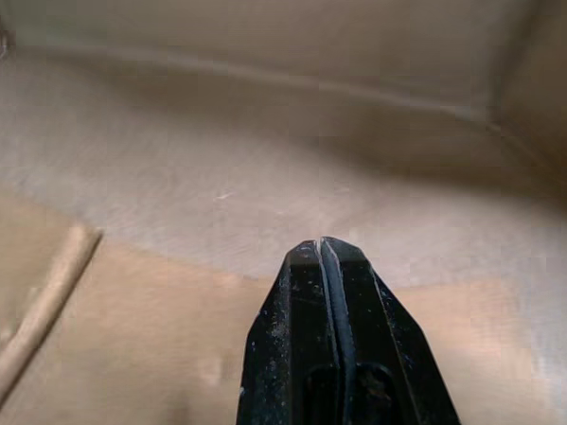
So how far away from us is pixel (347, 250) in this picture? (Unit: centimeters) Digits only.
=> 8
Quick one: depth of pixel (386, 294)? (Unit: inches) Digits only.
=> 3
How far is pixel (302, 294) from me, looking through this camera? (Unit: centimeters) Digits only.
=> 7
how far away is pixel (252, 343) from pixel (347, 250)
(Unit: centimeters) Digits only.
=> 3
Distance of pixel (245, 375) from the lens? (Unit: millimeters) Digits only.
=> 60
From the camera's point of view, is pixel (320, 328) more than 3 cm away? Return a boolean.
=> true
